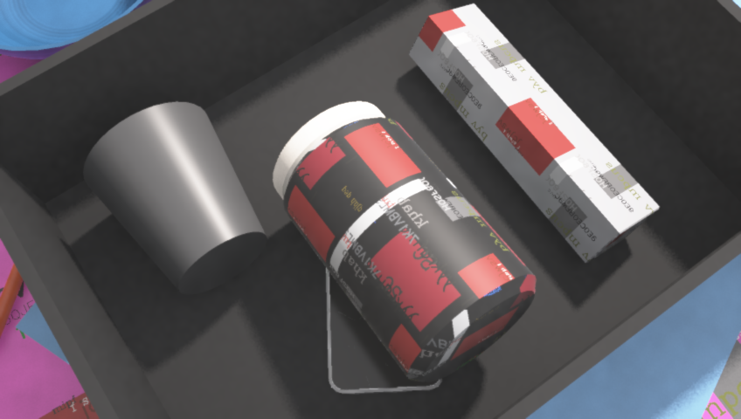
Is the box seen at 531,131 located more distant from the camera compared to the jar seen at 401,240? yes
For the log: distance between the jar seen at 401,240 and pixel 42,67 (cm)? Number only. 21.8
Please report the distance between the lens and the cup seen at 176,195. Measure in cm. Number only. 41.7
